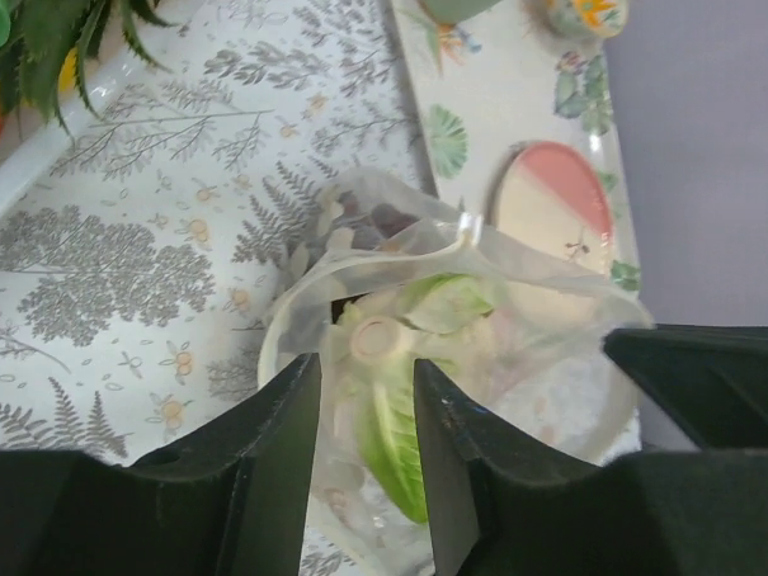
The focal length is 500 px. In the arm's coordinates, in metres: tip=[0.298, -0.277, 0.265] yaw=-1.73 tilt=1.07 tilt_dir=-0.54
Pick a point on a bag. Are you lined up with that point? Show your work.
Bag: at (513, 320)
Spot straight below the gripper: (172, 355)
Gap right in the picture ≈ 0.153 m
Gap up in the picture ≈ 0.023 m
Picture right, in the arm's axes = (cos(yaw), sin(yaw)) = (cos(-1.73), sin(-1.73)) = (-0.159, -0.987)
Picture up, in the arm's axes = (-sin(yaw), cos(yaw)) = (0.987, -0.159)
Move = gap right × picture right + gap up × picture up = 0.153 × (-0.159, -0.987) + 0.023 × (0.987, -0.159) = (-0.002, -0.155) m
New position = tip + move = (0.298, -0.277) + (-0.002, -0.155) = (0.296, -0.432) m
Distance to move = √((-0.002)² + (-0.155)²) = 0.155 m
Lined up (within 0.02 m)? 0.155 ≥ 0.02, so no
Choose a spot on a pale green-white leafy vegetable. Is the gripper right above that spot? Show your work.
Pale green-white leafy vegetable: at (392, 329)
Spot straight below the gripper: (172, 355)
Gap right in the picture ≈ 0.080 m
Gap up in the picture ≈ 0.016 m
Picture right, in the arm's axes = (cos(yaw), sin(yaw)) = (cos(-1.73), sin(-1.73)) = (-0.159, -0.987)
Picture up, in the arm's axes = (-sin(yaw), cos(yaw)) = (0.987, -0.159)
Move = gap right × picture right + gap up × picture up = 0.080 × (-0.159, -0.987) + 0.016 × (0.987, -0.159) = (0.003, -0.082) m
New position = tip + move = (0.298, -0.277) + (0.003, -0.082) = (0.301, -0.359) m
Distance to move = √(0.003² + (-0.082)²) = 0.082 m
Lined up (within 0.02 m)? 0.082 ≥ 0.02, so no
